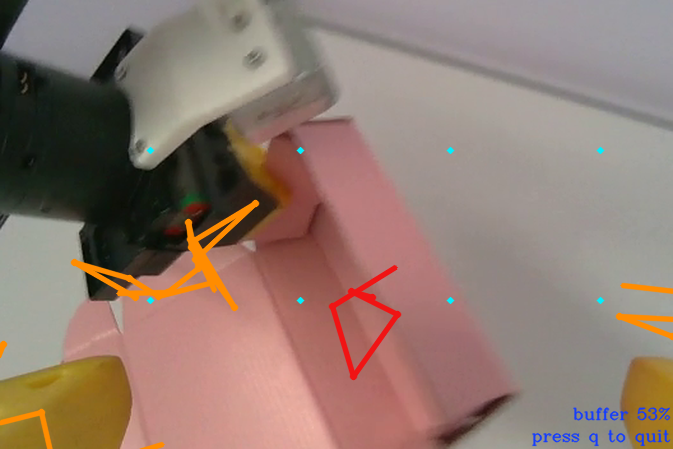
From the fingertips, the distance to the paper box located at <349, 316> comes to 20.6cm.
